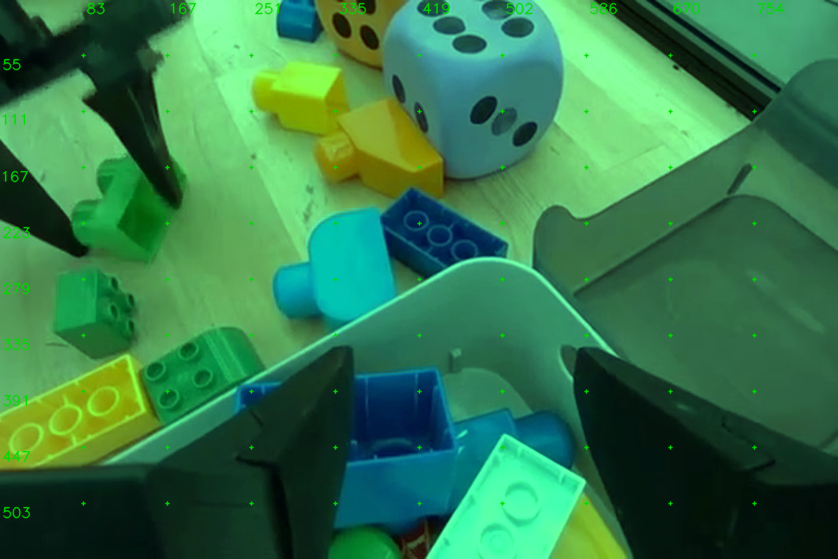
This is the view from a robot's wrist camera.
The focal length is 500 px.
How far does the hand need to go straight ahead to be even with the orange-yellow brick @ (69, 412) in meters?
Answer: roughly 0.085m
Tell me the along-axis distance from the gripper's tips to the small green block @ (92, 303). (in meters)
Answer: roughly 0.118m
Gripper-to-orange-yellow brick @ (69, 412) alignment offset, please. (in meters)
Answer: 0.162m to the left / 0.072m down
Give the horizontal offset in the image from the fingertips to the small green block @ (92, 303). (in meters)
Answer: 0.164m to the left
